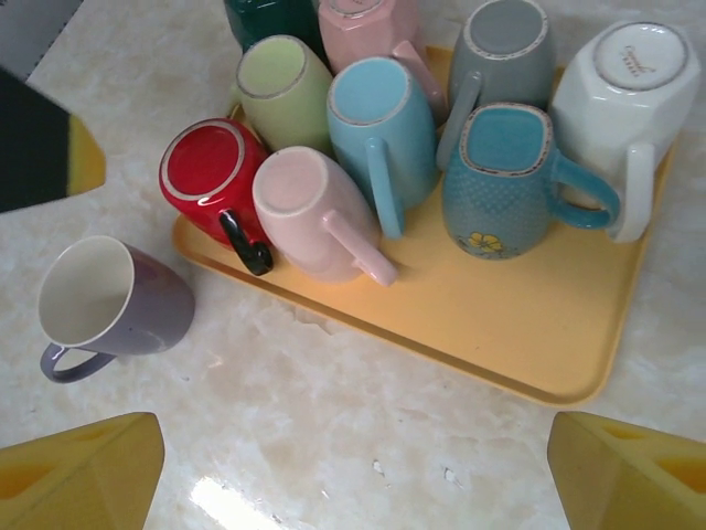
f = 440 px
Suppose the camera were aimed squarely at the white mug at (626, 93). Which way, right or left, should it pan to center the pink mug at (314, 214)?
Left

A cursor meant for the white mug at (626, 93) was placed on the blue mug at (505, 171) by mistake. Which direction, as seen in this photo, corrects it: left or right?
Right

If something were placed exactly halfway between the blue mug at (505, 171) and the pink mug at (314, 214), would it appear to the left of the blue mug at (505, 171)?
Yes

Scanning this photo from top to bottom, which of the pink mug at (314, 214) or the white mug at (626, 93) do you reach last?
The pink mug

